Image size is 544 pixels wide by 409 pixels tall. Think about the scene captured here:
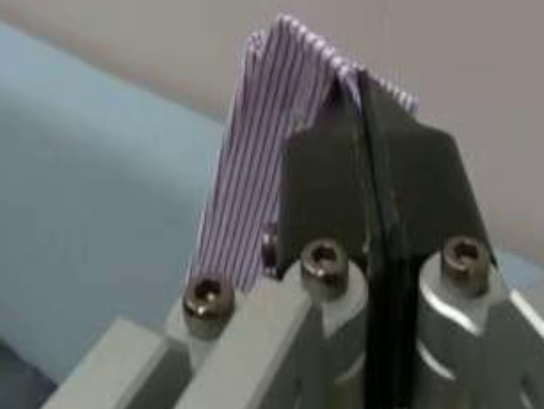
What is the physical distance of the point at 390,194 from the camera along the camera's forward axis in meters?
0.105

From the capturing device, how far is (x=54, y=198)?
0.805 m

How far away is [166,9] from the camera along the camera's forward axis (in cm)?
76.0

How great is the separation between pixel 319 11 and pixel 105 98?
0.306 meters

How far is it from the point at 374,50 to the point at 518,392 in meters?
0.576

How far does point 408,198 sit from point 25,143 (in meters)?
0.792

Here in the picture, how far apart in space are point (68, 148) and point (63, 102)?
1.93 inches

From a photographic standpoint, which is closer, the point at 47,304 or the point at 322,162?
the point at 322,162

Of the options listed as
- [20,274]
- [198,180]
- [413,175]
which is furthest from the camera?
[20,274]

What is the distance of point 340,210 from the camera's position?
10.5 centimetres

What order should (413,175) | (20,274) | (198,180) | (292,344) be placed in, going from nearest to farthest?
1. (292,344)
2. (413,175)
3. (198,180)
4. (20,274)

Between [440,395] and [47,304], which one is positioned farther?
[47,304]

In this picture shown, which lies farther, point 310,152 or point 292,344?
point 310,152

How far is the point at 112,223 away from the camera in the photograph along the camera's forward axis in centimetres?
75.7

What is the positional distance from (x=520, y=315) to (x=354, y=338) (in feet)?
0.082

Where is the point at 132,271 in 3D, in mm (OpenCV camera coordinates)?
(-177, 62, 762)

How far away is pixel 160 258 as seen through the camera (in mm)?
727

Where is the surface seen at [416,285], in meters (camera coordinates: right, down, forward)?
(0.024, 0.010, 0.096)

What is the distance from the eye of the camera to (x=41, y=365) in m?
0.928

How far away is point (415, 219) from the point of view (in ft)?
0.330

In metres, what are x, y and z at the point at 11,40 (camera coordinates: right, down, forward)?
(-0.389, -0.186, 0.871)

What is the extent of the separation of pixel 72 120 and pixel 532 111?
0.558m

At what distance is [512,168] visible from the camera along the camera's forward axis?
0.594m
